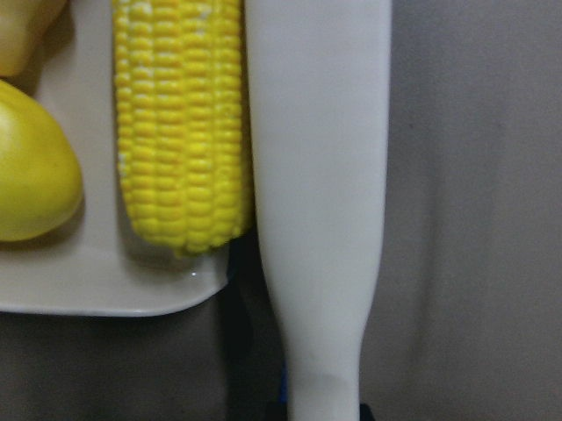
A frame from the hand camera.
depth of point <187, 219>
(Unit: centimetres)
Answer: Estimated at 13.1 centimetres.
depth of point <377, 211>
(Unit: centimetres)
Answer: Estimated at 11.6 centimetres.
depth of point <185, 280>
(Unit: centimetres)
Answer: Estimated at 17.8 centimetres.
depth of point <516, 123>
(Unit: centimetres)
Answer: Estimated at 17.5 centimetres.
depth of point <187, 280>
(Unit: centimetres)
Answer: Estimated at 17.8 centimetres.
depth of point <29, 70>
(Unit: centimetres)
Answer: Estimated at 16.7 centimetres.
